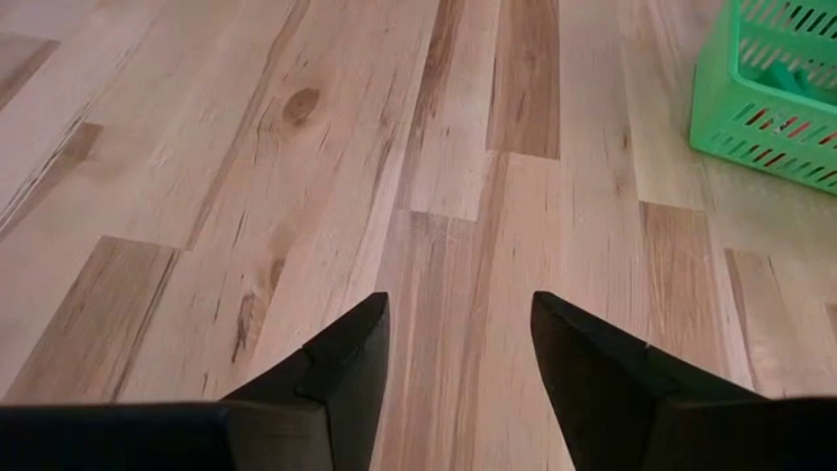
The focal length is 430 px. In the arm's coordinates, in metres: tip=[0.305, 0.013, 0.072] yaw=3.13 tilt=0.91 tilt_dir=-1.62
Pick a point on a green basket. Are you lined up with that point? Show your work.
Green basket: pixel (786, 100)
Going straight down, the gripper lands at: (443, 381)
Gap right in the image ~ 0.160 m
Gap up in the image ~ 0.119 m
Image right, in the arm's axes = (cos(yaw), sin(yaw)) = (cos(3.13), sin(3.13)) = (-1.000, 0.012)
Image up, in the arm's axes = (-sin(yaw), cos(yaw)) = (-0.012, -1.000)
Move = gap right * image right + gap up * image up = 0.160 * (-1.000, 0.012) + 0.119 * (-0.012, -1.000) = (-0.161, -0.117) m
Goal = tip + move = (0.305, 0.013) + (-0.161, -0.117) = (0.144, -0.104) m
Length of the move = sqrt((-0.161)**2 + (-0.117)**2) = 0.199 m
Lined up (within 0.02 m)? 0.199 >= 0.02, so no
